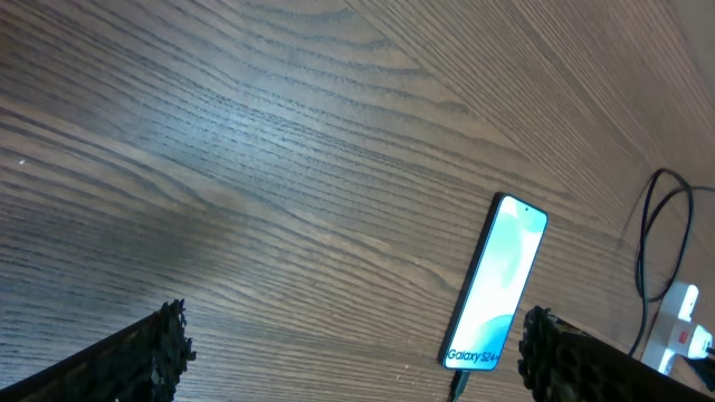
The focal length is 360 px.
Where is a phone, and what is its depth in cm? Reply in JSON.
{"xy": [515, 227], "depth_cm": 31.5}
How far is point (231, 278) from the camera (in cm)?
20.4
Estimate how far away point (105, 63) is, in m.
0.158
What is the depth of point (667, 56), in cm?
42.5
